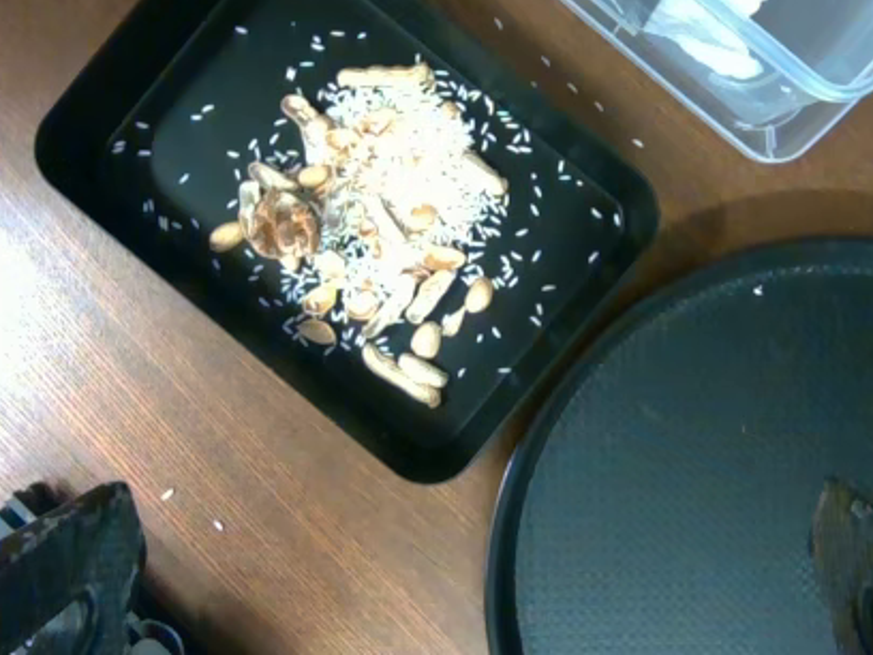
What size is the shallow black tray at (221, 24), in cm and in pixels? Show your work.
True size ≈ 27.8 cm
Opposite edges: (135, 10), (559, 357)
Apparent size = √((559 - 135)² + (357 - 10)²) = 548 px
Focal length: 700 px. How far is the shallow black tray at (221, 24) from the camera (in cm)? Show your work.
Distance = focal length · true size / apparent size = 700 · 27.8 / 548 = 35.5 cm
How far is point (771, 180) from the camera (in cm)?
37.6
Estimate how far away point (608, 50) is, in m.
0.378
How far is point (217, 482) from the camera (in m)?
0.378
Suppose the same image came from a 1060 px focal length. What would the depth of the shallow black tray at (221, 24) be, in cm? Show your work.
Distance = focal length · true size / apparent size = 1060 · 27.8 / 548 = 53.8 cm
